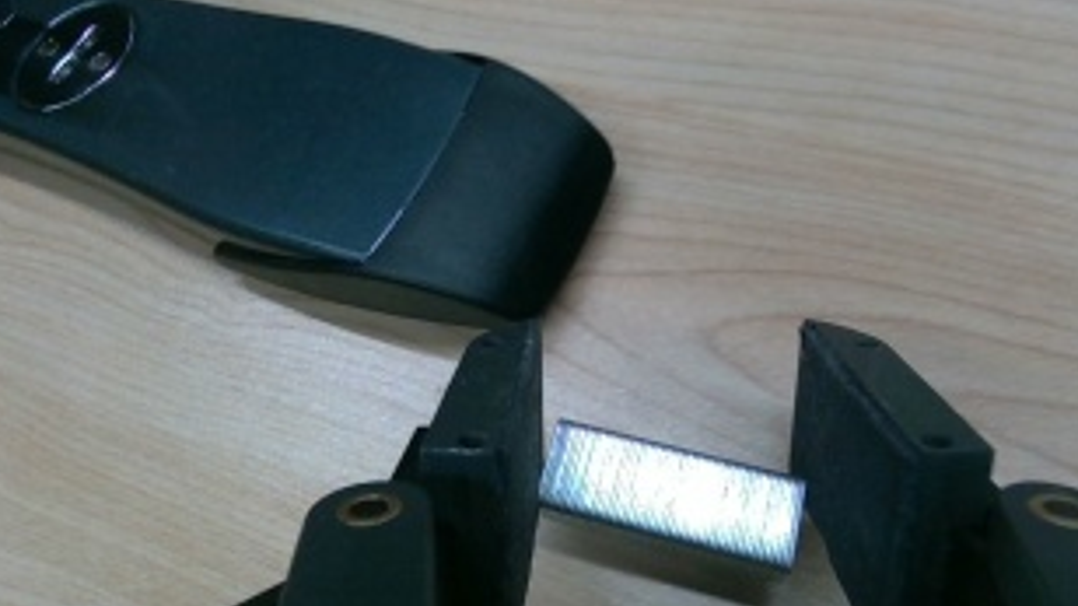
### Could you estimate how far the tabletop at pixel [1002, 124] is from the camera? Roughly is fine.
14 centimetres

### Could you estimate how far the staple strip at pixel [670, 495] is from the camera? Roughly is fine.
9 centimetres

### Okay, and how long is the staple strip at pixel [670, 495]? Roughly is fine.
3 centimetres

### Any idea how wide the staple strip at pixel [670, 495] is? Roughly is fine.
1 centimetre

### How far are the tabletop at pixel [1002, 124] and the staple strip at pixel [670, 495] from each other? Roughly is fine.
10 centimetres

